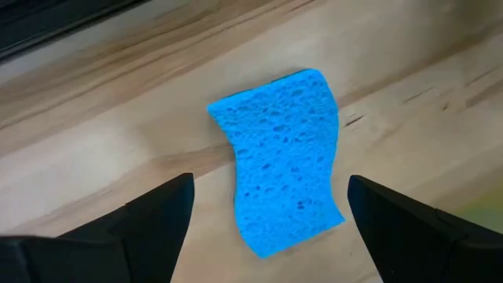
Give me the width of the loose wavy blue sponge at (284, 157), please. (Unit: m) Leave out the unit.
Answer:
0.061
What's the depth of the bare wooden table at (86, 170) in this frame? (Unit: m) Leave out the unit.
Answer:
0.137
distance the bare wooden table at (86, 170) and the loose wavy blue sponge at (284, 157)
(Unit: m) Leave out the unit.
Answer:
0.108
